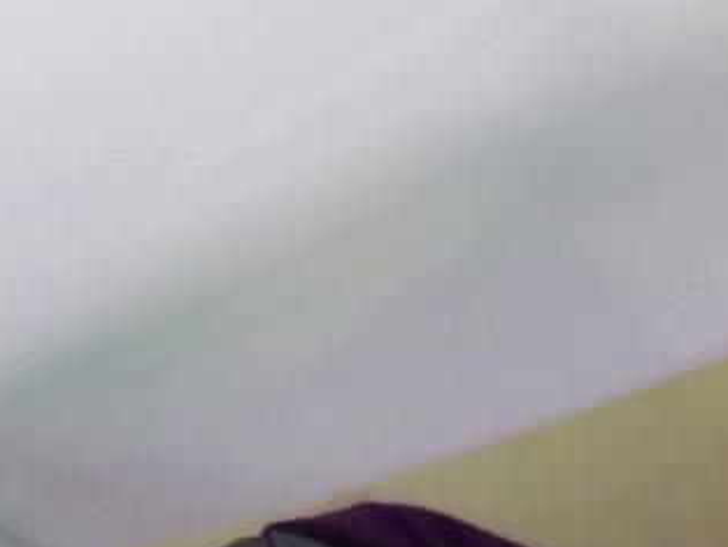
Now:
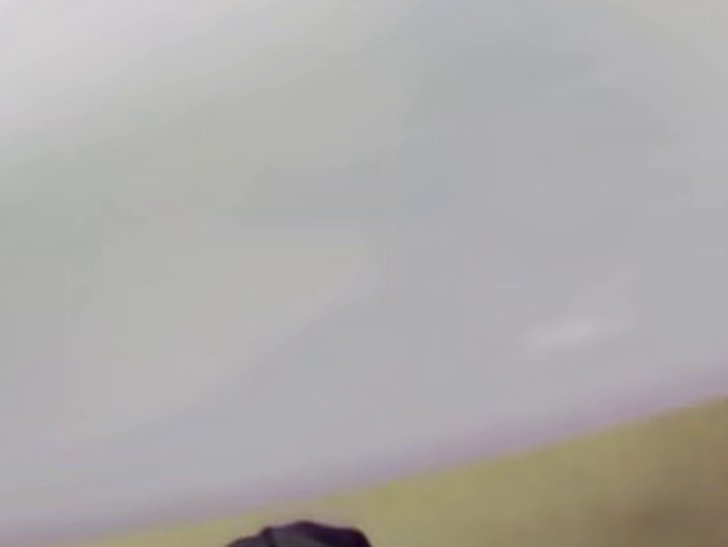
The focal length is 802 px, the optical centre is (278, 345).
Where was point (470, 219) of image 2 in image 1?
[696, 204]
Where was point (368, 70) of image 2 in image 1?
[632, 113]
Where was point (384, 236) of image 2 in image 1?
[644, 220]
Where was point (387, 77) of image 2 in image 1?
[643, 117]
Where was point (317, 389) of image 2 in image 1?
[597, 336]
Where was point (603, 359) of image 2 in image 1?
out of view
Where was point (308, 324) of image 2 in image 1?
[593, 287]
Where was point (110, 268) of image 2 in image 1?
[460, 258]
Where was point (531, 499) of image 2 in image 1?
out of view
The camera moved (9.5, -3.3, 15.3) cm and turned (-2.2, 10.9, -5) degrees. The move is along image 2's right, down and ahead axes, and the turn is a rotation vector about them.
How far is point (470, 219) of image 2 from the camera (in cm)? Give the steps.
In image 1: (696, 204)
Lens distortion: too large to triangulate
Estimated depth ≈ 30.5 cm
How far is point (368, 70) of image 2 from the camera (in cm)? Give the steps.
In image 1: (632, 113)
Lens distortion: too large to triangulate
Estimated depth ≈ 26.3 cm
